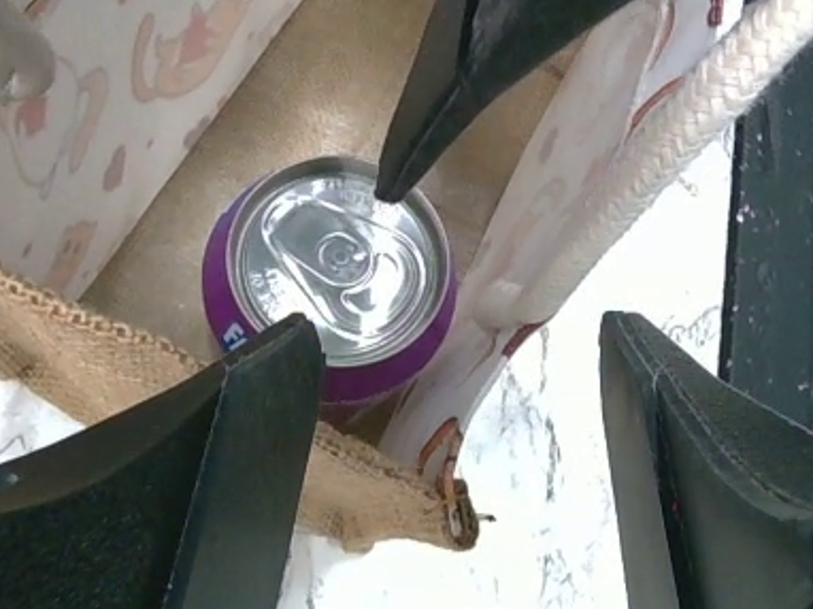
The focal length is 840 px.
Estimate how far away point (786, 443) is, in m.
0.087
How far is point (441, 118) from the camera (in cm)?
15.0
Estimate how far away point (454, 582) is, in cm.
29.4
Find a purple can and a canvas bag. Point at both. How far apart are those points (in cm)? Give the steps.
Purple can: at (305, 243), depth ≈ 20.0 cm
Canvas bag: at (3, 205), depth ≈ 20.0 cm
Difference in the image plane ≈ 7.4 cm
Depth difference = 20.0 - 20.0 = 0.0 cm
Distance = √(difference in the image plane² + depth difference²) = √(7.4² + 0.0²) = 7.4 cm
